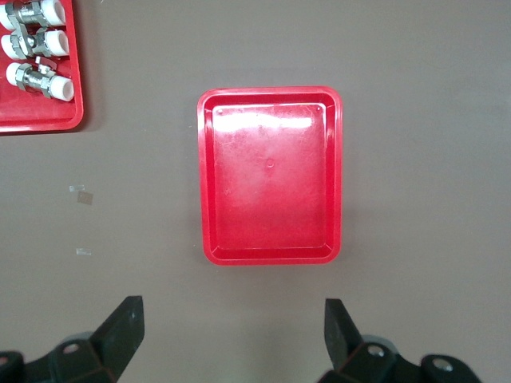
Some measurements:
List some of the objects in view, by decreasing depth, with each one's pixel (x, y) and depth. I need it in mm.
red plastic tray: [271, 158]; 600 mm
red plastic tray: [21, 111]; 590 mm
metal valve: [44, 79]; 540 mm
metal valve: [20, 45]; 530 mm

